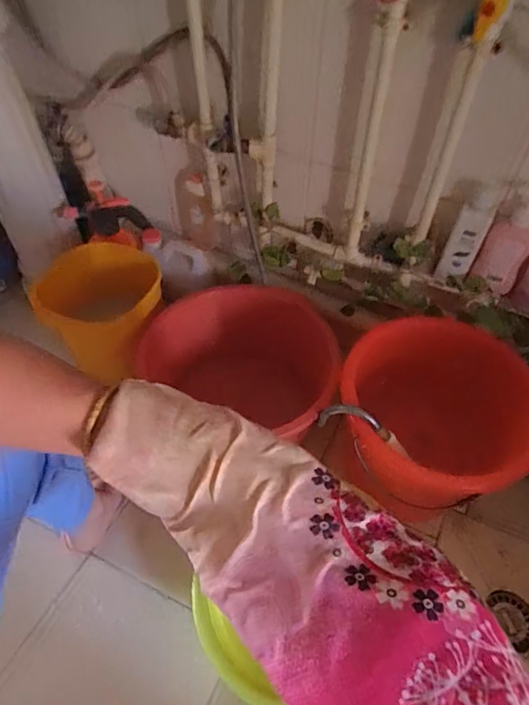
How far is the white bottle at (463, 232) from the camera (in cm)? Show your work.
Opposite edges: (490, 185), (447, 280)
Actual span ≈ 16.9 cm
Span in the image = √((490 − 447)² + (280 − 185)²) = 104 px
Focal length ≈ 440 px
Depth = focal length × actual span ÷ span in the image = 440 × 16.9 ÷ 104 = 71.5 cm
